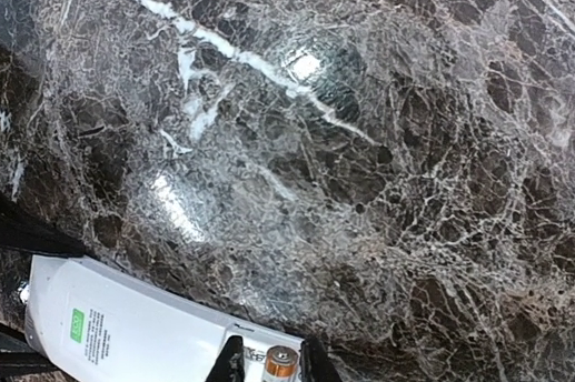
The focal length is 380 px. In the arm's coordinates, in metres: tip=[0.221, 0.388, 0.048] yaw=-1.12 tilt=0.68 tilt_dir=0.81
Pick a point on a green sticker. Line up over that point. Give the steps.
Green sticker: pixel (77, 318)
Spot straight below the gripper: (272, 350)
Gap right in the picture ≈ -0.092 m
Gap up in the picture ≈ -0.007 m (as if seen from straight overhead; perspective puts the point's pixel above the landing spot)
Picture right, in the arm's axes = (cos(yaw), sin(yaw)) = (cos(-1.12), sin(-1.12)) = (0.436, -0.900)
Picture up, in the arm's axes = (-sin(yaw), cos(yaw)) = (0.900, 0.436)
Move = gap right × picture right + gap up × picture up = -0.092 × (0.436, -0.900) + (-0.007) × (0.900, 0.436) = (-0.046, 0.080) m
New position = tip + move = (0.221, 0.388) + (-0.046, 0.080) = (0.175, 0.468) m
Length of the move = √((-0.046)² + 0.080²) = 0.092 m
Lined up before the move (within 0.02 m)? 0.092 ≥ 0.02, so no
